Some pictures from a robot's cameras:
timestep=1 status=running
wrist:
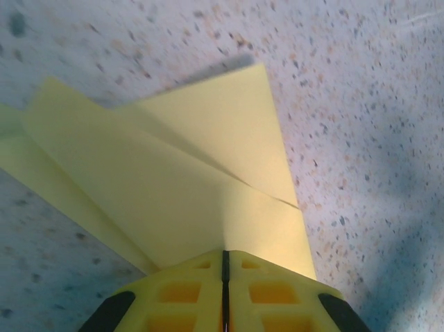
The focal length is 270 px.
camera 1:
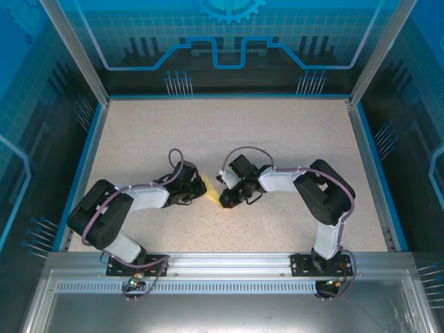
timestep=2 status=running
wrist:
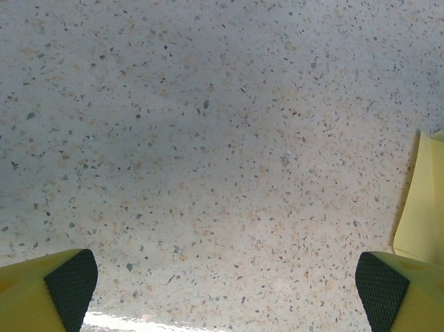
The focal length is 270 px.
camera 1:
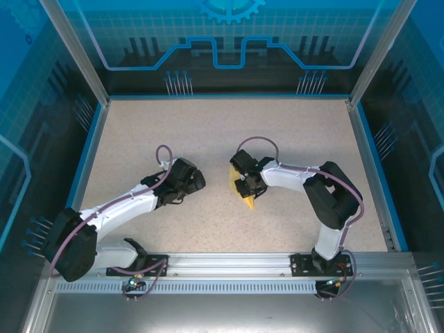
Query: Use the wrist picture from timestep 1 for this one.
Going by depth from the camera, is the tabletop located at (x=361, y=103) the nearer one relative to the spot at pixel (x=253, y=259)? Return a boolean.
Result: false
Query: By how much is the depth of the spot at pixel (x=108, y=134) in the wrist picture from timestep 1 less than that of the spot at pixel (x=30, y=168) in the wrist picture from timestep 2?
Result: 2.7 inches
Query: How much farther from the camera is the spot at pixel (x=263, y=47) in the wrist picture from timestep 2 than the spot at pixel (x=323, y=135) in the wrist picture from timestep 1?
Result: 2.5 inches
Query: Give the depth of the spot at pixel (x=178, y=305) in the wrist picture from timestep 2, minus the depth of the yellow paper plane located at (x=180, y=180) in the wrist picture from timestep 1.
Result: 2.9 inches
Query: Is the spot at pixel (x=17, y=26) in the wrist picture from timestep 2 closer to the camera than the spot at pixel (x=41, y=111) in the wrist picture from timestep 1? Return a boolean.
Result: false
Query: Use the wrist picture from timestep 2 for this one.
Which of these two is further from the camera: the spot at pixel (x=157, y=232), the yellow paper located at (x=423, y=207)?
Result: the yellow paper located at (x=423, y=207)
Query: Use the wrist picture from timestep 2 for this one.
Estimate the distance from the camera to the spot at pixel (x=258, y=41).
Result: 7.1 inches
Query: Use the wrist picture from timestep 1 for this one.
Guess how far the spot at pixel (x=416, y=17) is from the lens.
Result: 5.7 inches
